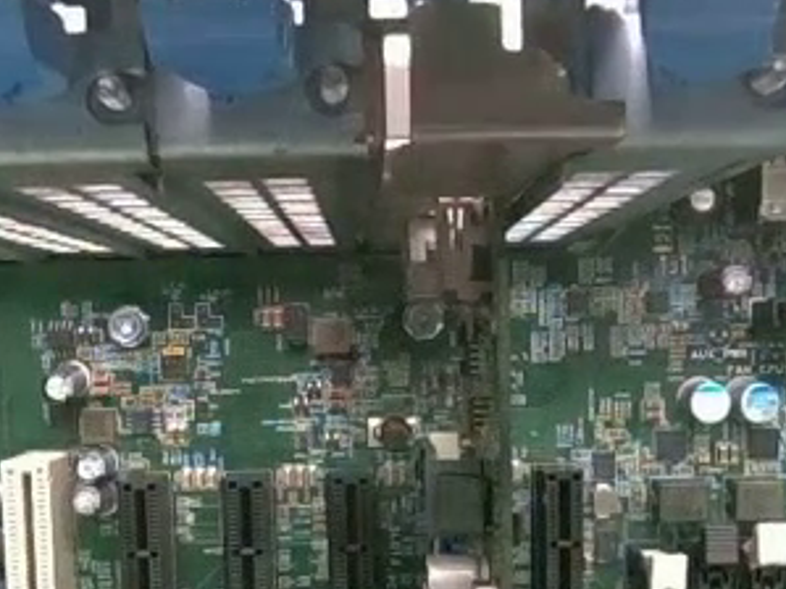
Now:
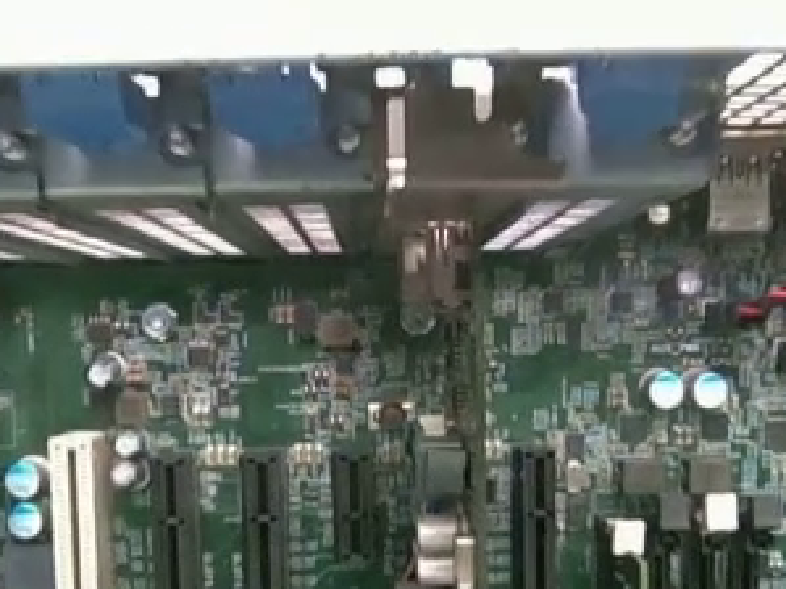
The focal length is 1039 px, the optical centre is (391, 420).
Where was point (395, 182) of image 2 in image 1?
[396, 144]
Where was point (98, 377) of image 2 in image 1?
[57, 390]
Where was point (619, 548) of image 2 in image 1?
[657, 585]
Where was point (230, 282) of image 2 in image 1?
[209, 281]
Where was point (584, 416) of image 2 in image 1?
[615, 432]
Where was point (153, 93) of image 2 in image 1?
[77, 28]
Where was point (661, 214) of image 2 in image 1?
[704, 199]
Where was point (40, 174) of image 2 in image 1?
out of view
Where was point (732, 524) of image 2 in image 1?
out of view
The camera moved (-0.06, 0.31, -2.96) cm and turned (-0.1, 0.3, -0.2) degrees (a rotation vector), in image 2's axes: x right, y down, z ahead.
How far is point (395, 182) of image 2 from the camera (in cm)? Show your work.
In image 1: (396, 144)
Lens distortion: small
Corrected for the turn = (396, 144) rotated by (0.1, -0.3, 0.2) degrees = (392, 142)
Shift in y = 142 - 182 = -40 px
Pixels from centre = 142 - 420 = -278 px
Depth = (focal length * move down - pixels from centre * move ahead) / shift = (1039 * 0.31 - (-278) * (-2.96)) / (-40) = (322.09 - 822.88) / (-40) = -500.79 / (-40) = 12.5 cm
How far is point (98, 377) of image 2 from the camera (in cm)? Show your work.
In image 1: (57, 390)
Lens distortion: small
Corrected for the turn = (57, 390) rotated by (0.1, -0.3, 0.2) degrees = (51, 387)
Shift in x = 51 - 98 = -47 px
Pixels from centre = 51 - 391 = -340 px
Depth = (focal length * move right - pixels from centre * move ahead) / shift = (1039 * (-0.06) - (-340) * (-2.96)) / (-47) = (-62.34 - 1006.4) / (-47) = -1068.74 / (-47) = 22.7 cm
